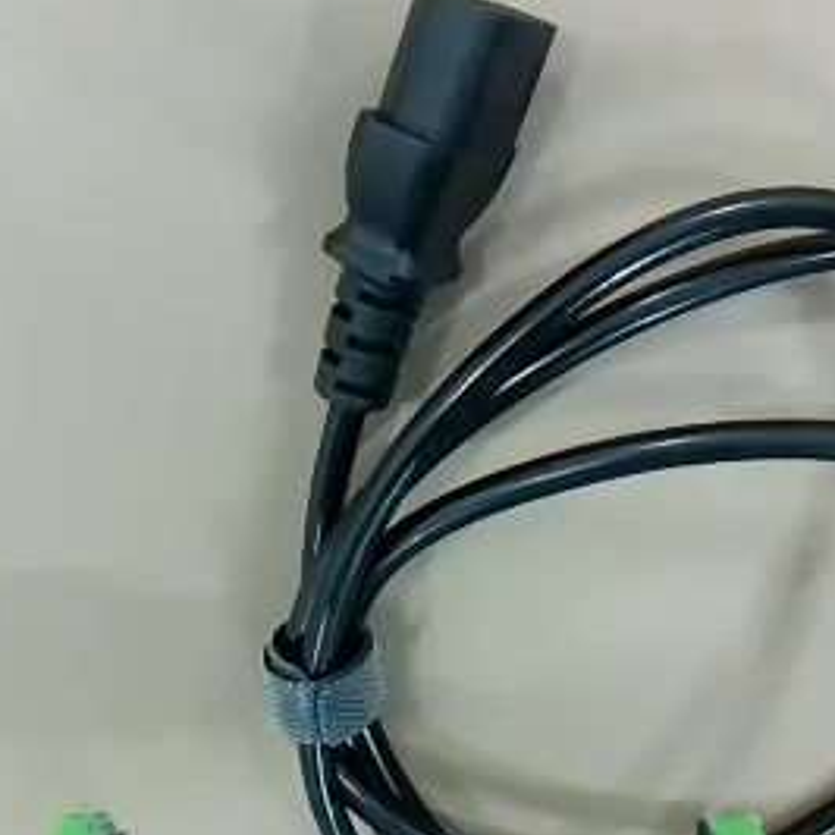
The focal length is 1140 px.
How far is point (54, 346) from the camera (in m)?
0.185
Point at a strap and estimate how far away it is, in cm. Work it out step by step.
Location: (318, 689)
Edges: (272, 700), (385, 689)
Span in pixels = √((385 - 272)² + (700 - 689)²) = 114 px
Real span ≈ 1.9 cm
Depth = focal length · real span / span in pixels = 1140 · 1.9 / 114 = 19.0 cm
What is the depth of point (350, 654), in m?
0.186
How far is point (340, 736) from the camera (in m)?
0.187
